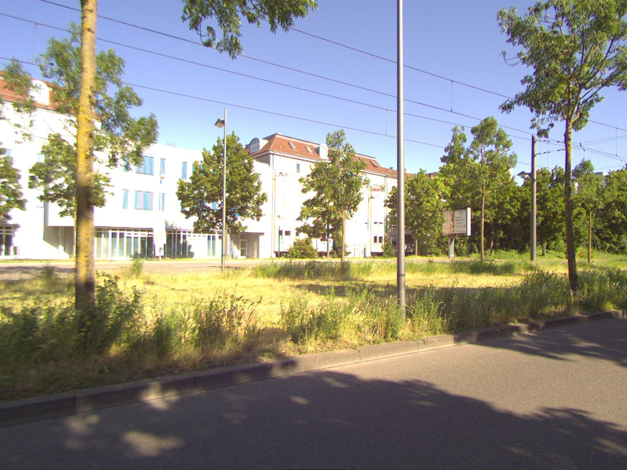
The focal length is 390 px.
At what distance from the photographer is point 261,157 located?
49.7 m

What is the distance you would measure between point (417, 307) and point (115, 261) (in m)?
10.8

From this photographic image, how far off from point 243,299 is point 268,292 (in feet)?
4.30

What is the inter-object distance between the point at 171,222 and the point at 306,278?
2875 cm

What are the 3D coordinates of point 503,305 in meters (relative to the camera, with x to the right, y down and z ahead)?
(3.44, 1.23, 6.92)

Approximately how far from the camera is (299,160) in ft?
169

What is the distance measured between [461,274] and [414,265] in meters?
2.21

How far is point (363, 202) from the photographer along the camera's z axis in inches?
2334

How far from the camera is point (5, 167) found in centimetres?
2968

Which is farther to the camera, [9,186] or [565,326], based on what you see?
[9,186]

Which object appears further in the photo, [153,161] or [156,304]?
[153,161]

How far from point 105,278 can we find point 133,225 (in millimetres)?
35884

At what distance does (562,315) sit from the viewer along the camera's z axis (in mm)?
7168

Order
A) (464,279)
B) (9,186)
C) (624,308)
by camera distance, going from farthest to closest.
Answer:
(9,186)
(464,279)
(624,308)

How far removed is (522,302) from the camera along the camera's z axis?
24.2 feet

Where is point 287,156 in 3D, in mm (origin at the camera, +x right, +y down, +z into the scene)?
(-3375, -9812, 50200)

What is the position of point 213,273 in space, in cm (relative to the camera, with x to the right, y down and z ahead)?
(-361, 134, 1396)

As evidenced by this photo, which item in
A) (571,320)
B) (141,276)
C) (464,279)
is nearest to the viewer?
(571,320)

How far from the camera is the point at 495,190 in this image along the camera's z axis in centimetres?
4786

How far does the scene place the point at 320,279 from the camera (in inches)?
553

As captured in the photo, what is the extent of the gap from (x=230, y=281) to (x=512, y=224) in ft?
152

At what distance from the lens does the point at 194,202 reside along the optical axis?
31580 mm

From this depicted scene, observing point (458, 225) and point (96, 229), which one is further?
point (458, 225)
